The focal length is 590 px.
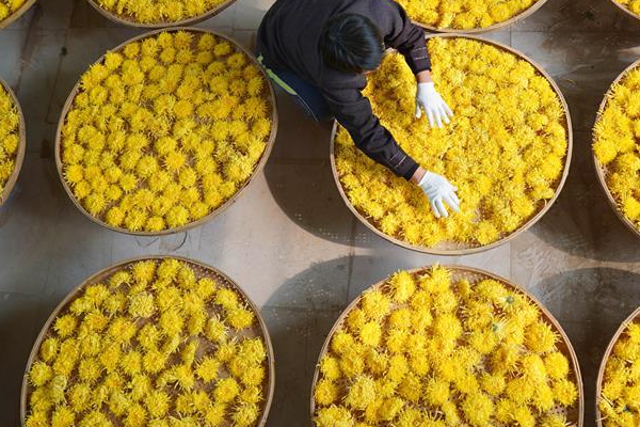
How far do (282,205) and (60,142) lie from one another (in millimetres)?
1109

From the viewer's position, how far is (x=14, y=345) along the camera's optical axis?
10.1 feet

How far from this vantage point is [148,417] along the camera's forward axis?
2.47m

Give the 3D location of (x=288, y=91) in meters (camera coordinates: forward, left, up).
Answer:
(2.71, 0.14, 0.57)

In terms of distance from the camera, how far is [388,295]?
249 cm

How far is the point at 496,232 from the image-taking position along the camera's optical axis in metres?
2.46

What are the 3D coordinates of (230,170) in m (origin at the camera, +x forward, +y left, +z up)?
(2.69, 0.40, 0.20)

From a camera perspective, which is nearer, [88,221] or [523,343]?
[523,343]

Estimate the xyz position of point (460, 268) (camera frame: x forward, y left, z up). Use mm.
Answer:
(2491, -596, -231)

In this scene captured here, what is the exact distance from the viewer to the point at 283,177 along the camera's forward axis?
3.11m

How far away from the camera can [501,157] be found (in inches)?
99.2

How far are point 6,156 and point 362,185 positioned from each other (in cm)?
172

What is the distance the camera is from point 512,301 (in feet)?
7.85

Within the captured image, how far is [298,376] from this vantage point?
2.87m

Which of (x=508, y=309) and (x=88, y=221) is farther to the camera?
(x=88, y=221)

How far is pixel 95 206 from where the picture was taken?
274cm

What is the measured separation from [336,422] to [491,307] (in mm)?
764

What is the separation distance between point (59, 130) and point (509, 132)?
2115mm

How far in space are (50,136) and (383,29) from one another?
210cm

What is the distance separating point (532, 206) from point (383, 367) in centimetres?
92
